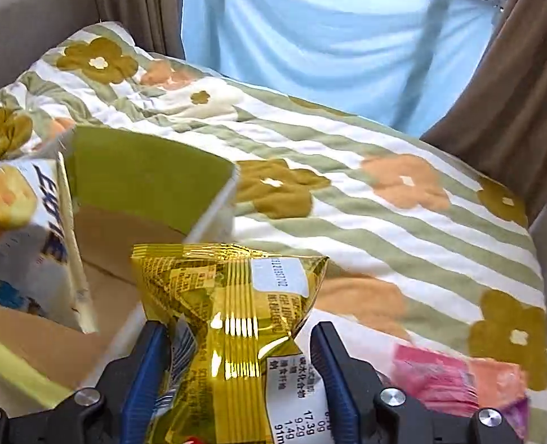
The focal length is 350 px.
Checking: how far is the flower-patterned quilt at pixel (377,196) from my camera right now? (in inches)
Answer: Approximately 35.1 in
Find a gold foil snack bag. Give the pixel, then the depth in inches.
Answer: (235,308), 4.1 in
